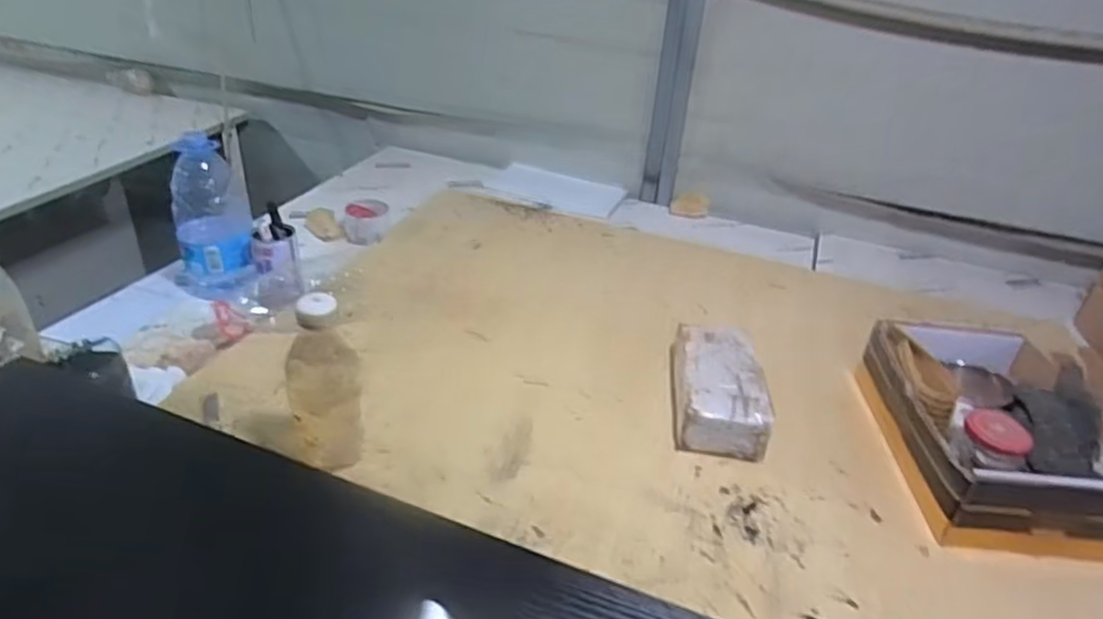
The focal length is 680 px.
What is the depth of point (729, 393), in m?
0.87
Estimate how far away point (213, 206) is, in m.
0.98
